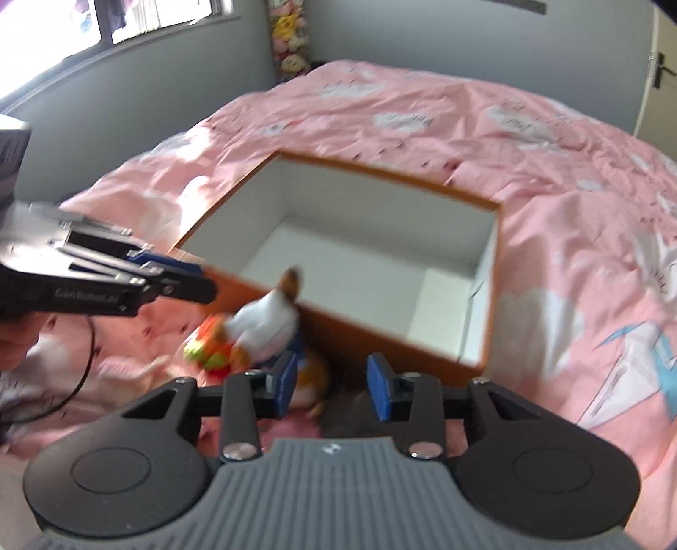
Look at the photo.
How much farther from the camera is the surface at (372, 245) than the surface at (530, 248), in mm? around 129 mm
How much farther from the camera is the surface at (537, 103) than the surface at (175, 309), in mm? around 475 mm
How much farther from the camera is the surface at (71, 196) than the surface at (253, 464), in mm? around 907 mm
What's the camera's distance to the surface at (425, 397), in mm? around 84 mm
